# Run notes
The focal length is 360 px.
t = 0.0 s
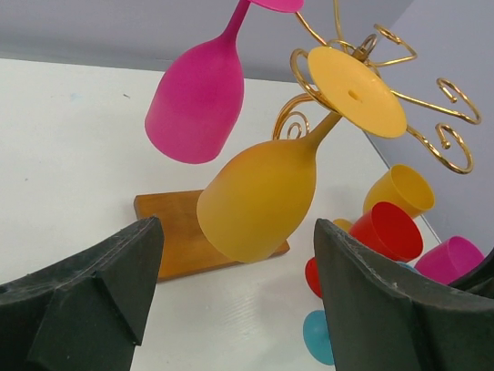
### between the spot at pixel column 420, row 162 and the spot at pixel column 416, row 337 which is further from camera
The spot at pixel column 420, row 162.

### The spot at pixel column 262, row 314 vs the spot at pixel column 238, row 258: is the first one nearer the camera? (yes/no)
No.

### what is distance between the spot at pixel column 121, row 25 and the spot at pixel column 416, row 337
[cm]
Around 67.8 cm.

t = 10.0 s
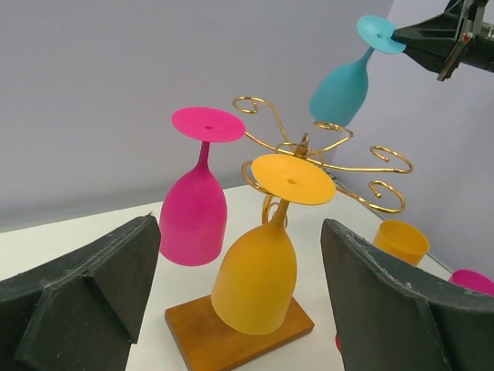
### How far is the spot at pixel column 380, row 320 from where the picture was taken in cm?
Around 7.9 cm.

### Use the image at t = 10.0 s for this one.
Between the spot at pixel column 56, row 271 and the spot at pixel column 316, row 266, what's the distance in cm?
Around 68.1 cm.

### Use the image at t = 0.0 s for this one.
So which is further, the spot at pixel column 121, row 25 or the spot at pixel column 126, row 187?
The spot at pixel column 121, row 25.

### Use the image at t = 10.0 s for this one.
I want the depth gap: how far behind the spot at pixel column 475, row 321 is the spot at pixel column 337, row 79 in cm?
Around 50.2 cm.

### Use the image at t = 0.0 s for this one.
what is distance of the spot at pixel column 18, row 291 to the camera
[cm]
Around 7.3 cm.

